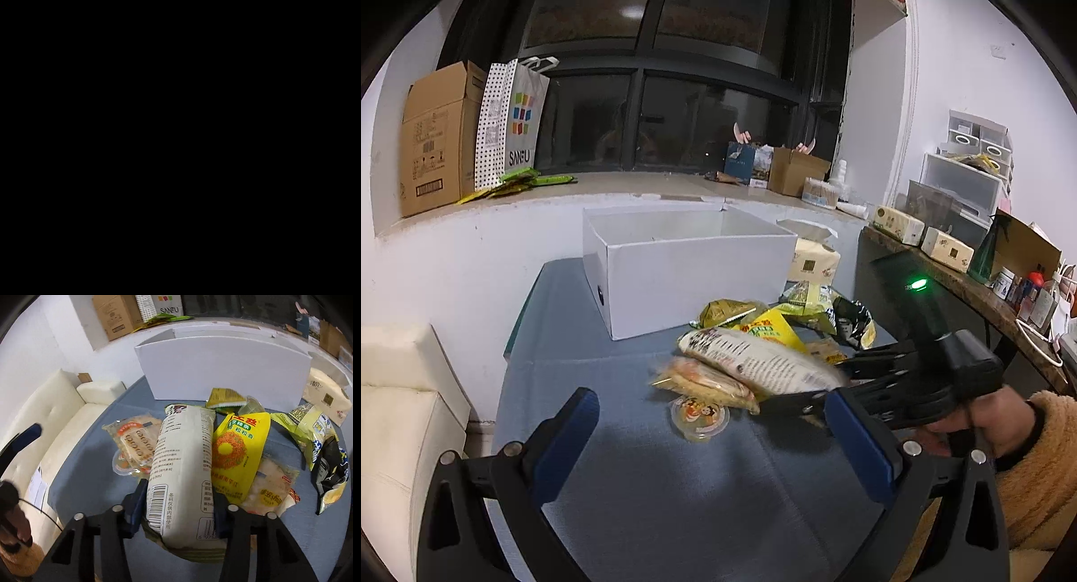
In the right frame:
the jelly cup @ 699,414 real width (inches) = 2
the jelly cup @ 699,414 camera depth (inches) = 8
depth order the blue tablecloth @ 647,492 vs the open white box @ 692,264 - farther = open white box
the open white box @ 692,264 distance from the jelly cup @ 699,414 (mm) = 177
